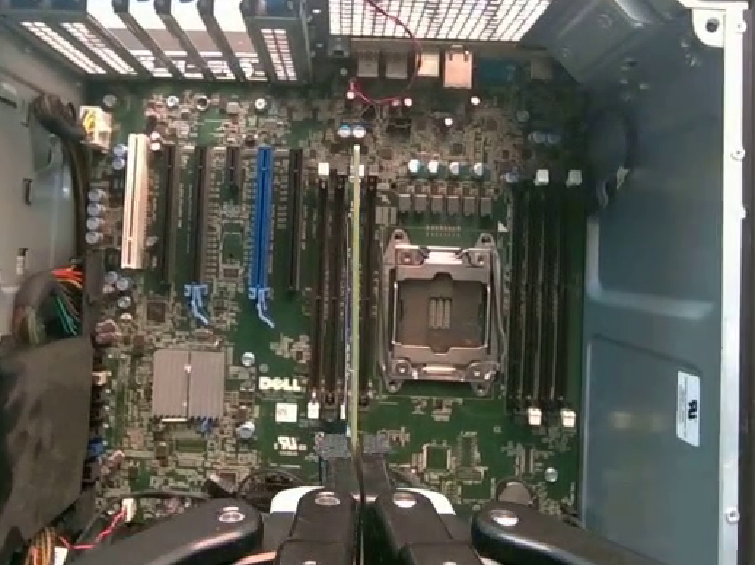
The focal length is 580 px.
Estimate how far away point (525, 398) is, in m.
0.358
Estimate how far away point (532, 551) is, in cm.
7.9
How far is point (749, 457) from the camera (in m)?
0.214
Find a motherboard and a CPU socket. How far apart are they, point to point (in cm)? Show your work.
Motherboard: pixel (335, 261), depth ≈ 36.8 cm
CPU socket: pixel (442, 290), depth ≈ 36.4 cm
Gap in the image plane ≈ 7.0 cm
Depth gap = 36.8 − 36.4 = 0.4 cm
Straight-line distance = √(gap in the image plane² + depth gap²) = √(7.0² + 0.4²) = 7.0 cm
